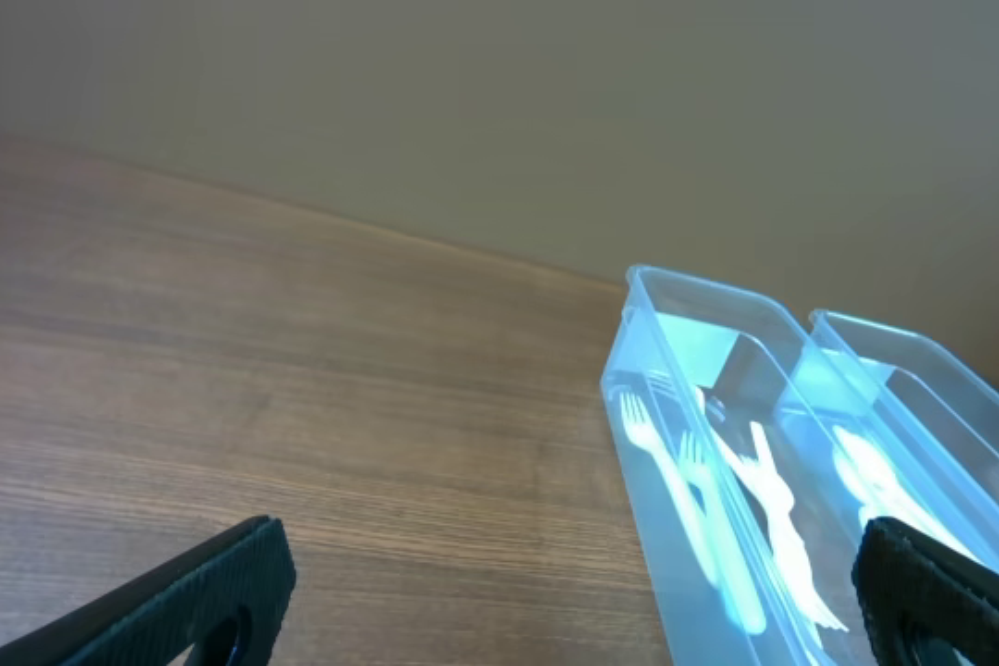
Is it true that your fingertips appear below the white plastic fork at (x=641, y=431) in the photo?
yes
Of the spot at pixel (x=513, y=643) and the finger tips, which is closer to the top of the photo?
the finger tips
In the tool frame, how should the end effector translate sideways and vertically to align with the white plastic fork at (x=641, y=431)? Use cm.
right by 3.9 / down by 15.0
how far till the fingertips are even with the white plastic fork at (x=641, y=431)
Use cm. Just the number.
24.3
